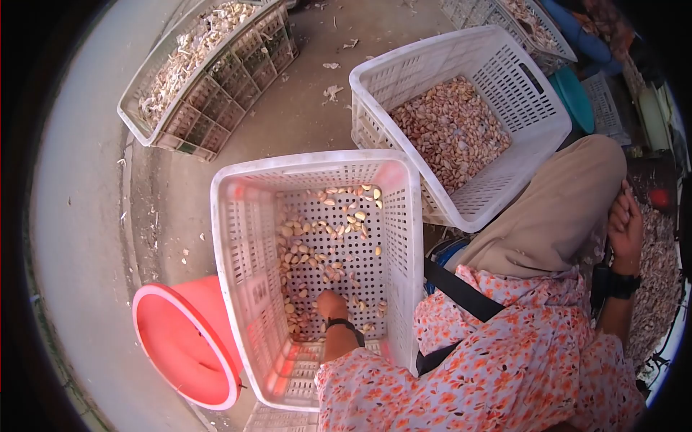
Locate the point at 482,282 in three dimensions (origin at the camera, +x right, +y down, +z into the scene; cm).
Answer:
(16.4, 7.3, 26.0)

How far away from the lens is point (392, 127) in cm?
33.1

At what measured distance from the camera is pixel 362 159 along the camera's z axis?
335 millimetres

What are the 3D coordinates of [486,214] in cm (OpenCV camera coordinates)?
(22.5, -2.4, 35.1)

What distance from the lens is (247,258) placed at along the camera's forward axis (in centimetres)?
43.8

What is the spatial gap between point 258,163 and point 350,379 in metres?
0.35

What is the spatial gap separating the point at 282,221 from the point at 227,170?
0.30 meters

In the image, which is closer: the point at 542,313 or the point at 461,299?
the point at 542,313

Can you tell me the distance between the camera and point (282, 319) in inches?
24.22

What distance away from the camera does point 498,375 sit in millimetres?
144

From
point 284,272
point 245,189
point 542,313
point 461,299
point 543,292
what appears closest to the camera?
point 542,313

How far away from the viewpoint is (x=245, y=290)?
0.40 meters

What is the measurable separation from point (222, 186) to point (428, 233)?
56.9 cm

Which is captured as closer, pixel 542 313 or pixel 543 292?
pixel 542 313

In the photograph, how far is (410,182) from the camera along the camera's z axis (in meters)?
0.34

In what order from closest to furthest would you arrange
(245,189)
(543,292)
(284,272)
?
1. (543,292)
2. (245,189)
3. (284,272)

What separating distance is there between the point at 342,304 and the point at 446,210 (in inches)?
14.03

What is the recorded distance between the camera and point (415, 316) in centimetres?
34.0

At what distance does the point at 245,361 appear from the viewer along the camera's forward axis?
0.35 metres

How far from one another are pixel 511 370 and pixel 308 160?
38.5 centimetres

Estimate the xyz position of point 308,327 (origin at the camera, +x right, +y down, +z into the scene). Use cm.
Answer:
(-16.8, 32.2, 65.4)

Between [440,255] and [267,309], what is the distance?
479 millimetres
